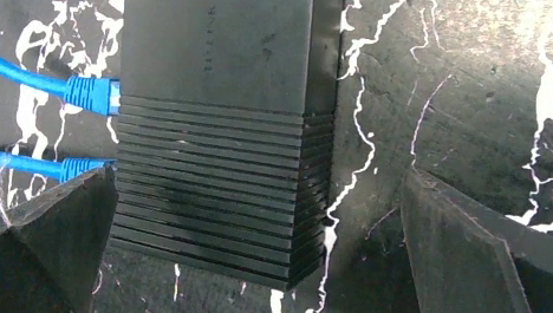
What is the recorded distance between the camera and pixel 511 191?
144 mm

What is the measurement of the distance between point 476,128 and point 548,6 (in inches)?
1.49

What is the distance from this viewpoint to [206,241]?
6.16 inches

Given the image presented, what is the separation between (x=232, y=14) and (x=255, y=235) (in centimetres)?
6.4

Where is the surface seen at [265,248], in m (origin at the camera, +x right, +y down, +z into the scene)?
(-0.003, 0.026, 0.148)

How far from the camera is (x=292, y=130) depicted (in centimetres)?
14.1

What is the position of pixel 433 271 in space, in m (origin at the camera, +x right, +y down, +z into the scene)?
(0.036, 0.026, 0.119)

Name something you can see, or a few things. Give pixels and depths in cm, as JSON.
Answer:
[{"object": "black switch", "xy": [228, 54], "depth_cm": 14.7}]

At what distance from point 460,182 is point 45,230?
0.360 feet

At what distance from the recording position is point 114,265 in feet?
0.685

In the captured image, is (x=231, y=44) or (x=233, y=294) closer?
(x=231, y=44)

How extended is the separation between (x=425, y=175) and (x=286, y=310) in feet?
0.237

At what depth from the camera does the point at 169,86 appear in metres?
0.156

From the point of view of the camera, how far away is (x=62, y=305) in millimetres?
116

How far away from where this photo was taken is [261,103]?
14.3 cm

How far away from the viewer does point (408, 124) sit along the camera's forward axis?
0.153 m

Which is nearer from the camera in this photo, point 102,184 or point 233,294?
point 102,184

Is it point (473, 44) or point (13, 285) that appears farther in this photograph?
point (473, 44)
